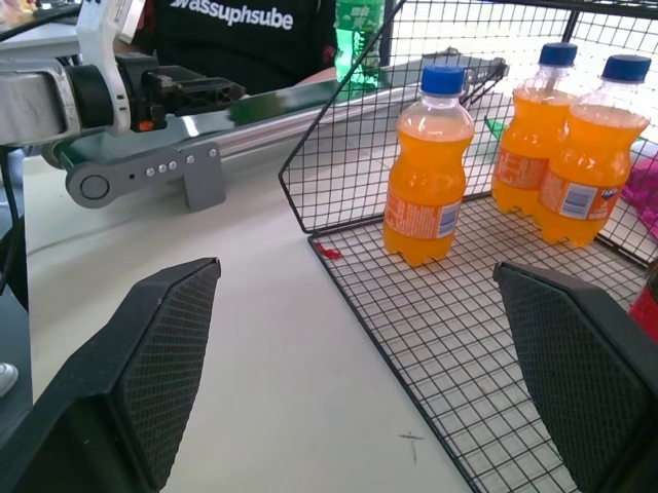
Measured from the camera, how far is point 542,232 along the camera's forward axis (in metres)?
0.385

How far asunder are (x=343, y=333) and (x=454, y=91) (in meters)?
0.187

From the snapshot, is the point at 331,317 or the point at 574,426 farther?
the point at 331,317

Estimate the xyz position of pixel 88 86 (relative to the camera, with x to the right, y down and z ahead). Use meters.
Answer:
(-0.189, -0.125, 0.320)

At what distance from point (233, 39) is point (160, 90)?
0.532m

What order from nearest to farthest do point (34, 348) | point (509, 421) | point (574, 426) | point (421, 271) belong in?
point (574, 426) < point (509, 421) < point (34, 348) < point (421, 271)

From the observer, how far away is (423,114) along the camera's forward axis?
29.4 centimetres

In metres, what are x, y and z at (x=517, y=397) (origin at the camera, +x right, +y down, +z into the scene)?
(0.120, 0.097, 0.255)

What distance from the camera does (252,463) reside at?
0.726ft

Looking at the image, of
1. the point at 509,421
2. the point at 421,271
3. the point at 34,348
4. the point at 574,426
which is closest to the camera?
the point at 574,426

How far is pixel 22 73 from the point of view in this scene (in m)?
0.288

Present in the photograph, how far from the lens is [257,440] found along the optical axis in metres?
0.232

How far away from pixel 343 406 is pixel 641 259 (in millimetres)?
300

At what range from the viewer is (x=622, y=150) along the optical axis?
12.59 inches

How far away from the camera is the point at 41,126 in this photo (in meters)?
0.307

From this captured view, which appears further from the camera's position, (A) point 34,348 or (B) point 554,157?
(B) point 554,157

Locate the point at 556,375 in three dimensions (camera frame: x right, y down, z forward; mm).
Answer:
(43, 24, 76)

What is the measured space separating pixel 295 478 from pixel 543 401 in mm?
175

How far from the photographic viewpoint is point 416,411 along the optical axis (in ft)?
0.815

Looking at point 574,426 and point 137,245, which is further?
point 137,245

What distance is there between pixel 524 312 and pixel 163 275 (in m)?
0.076

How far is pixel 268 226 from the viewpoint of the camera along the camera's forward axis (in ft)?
1.331

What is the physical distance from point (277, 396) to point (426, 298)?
5.54 inches
